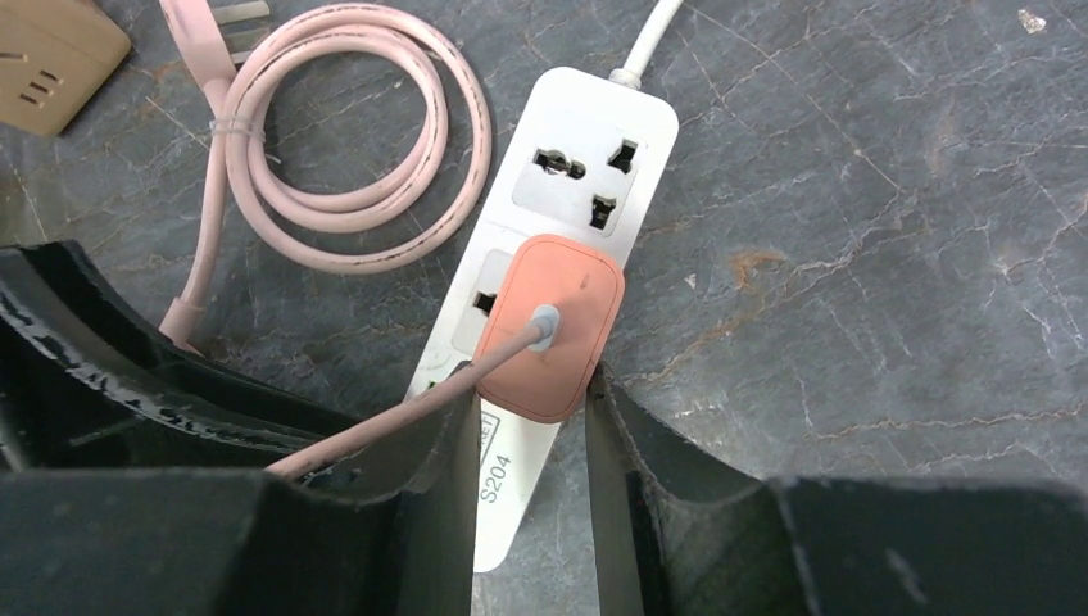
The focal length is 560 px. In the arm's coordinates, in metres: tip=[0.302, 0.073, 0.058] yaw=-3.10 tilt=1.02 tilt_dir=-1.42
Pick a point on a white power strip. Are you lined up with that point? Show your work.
White power strip: pixel (578, 167)
Going straight down, the gripper lands at: (535, 372)
Error right in the image ≈ 0.010 m
Error up in the image ≈ 0.065 m
Image right, in the arm's axes = (cos(yaw), sin(yaw)) = (cos(-3.10), sin(-3.10)) = (-0.999, -0.042)
Image up, in the arm's axes = (-sin(yaw), cos(yaw)) = (0.042, -0.999)
Move = error right · image right + error up · image up = 0.010 · (-0.999, -0.042) + 0.065 · (0.042, -0.999) = (-0.007, -0.065) m
Goal = tip + move = (0.302, 0.073) + (-0.007, -0.065) = (0.295, 0.008) m
Length of the move = √((-0.007)² + (-0.065)²) = 0.065 m
Lined up (within 0.02 m)? 0.065 ≥ 0.02, so no
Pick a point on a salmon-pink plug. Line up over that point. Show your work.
Salmon-pink plug: pixel (549, 327)
Going straight down, the gripper lands at: (535, 372)
Error right in the image ≈ 0.006 m
Error up in the image ≈ 0.011 m
Image right, in the arm's axes = (cos(yaw), sin(yaw)) = (cos(-3.10), sin(-3.10)) = (-0.999, -0.042)
Image up, in the arm's axes = (-sin(yaw), cos(yaw)) = (0.042, -0.999)
Move = error right · image right + error up · image up = 0.006 · (-0.999, -0.042) + 0.011 · (0.042, -0.999) = (-0.006, -0.011) m
Goal = tip + move = (0.302, 0.073) + (-0.006, -0.011) = (0.296, 0.062) m
Length of the move = √((-0.006)² + (-0.011)²) = 0.013 m
Lined up already (within 0.02 m)? 0.013 < 0.02, so yes
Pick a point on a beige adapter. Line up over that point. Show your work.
Beige adapter: pixel (45, 58)
Going straight down, the gripper lands at: (535, 372)
Error right in the image ≈ -0.201 m
Error up in the image ≈ 0.122 m
Image right, in the arm's axes = (cos(yaw), sin(yaw)) = (cos(-3.10), sin(-3.10)) = (-0.999, -0.042)
Image up, in the arm's axes = (-sin(yaw), cos(yaw)) = (0.042, -0.999)
Move = error right · image right + error up · image up = -0.201 · (-0.999, -0.042) + 0.122 · (0.042, -0.999) = (0.206, -0.113) m
Goal = tip + move = (0.302, 0.073) + (0.206, -0.113) = (0.508, -0.040) m
Length of the move = √(0.206² + (-0.113)²) = 0.235 m
Lined up already (within 0.02 m)? 0.235 ≥ 0.02, so no
